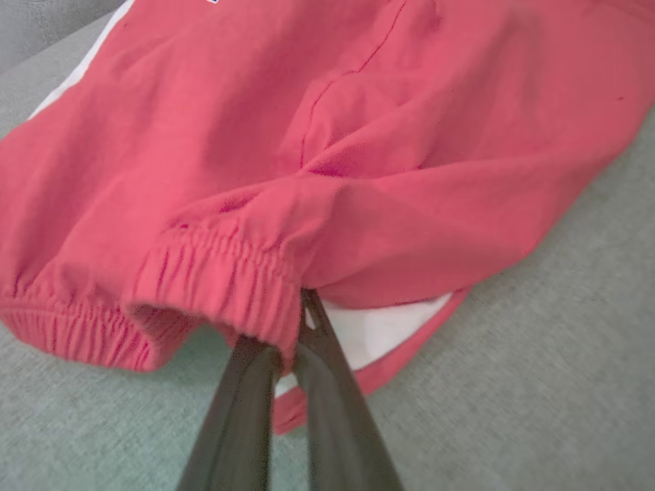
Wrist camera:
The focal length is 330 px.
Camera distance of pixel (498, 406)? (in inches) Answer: 5 inches.
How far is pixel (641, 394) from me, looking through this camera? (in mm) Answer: 130 millimetres.
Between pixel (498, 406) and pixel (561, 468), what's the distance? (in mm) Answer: 28 millimetres.
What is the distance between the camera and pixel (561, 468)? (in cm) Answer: 12 centimetres.
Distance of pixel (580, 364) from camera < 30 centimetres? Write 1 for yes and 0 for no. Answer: 1
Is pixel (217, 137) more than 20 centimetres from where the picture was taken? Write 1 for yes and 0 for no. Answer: 0
